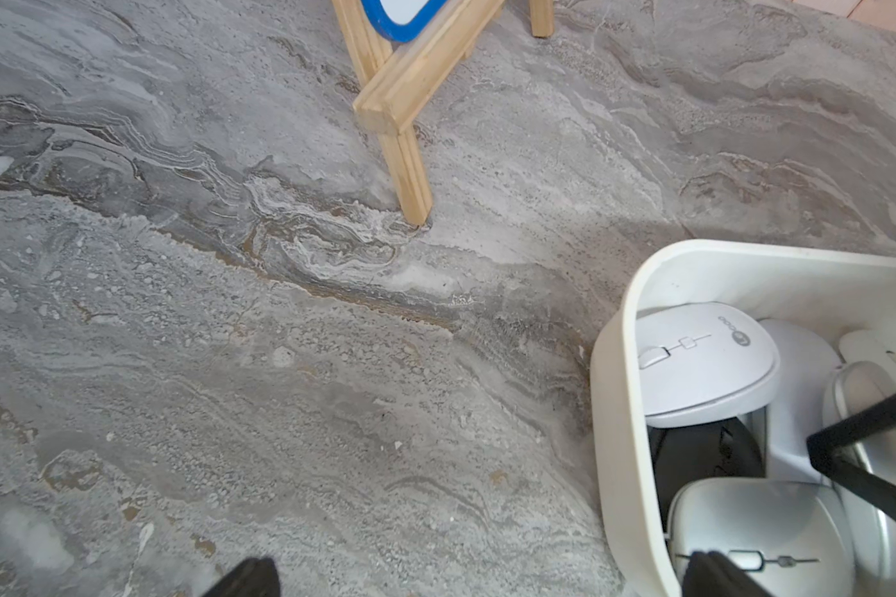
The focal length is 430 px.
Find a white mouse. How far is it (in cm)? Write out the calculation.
Location: (708, 354)
Edges: (701, 303), (716, 420)
Apparent size = √((716 - 701)² + (420 - 303)²) = 118 px
Actual size ≈ 5.5 cm
Depth = focal length × actual size / apparent size = 430 × 5.5 / 118 = 20.0 cm
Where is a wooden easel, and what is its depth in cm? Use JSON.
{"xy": [400, 74], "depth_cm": 17.3}
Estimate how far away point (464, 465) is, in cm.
21.1
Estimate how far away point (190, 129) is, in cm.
24.4
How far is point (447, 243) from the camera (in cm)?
24.9
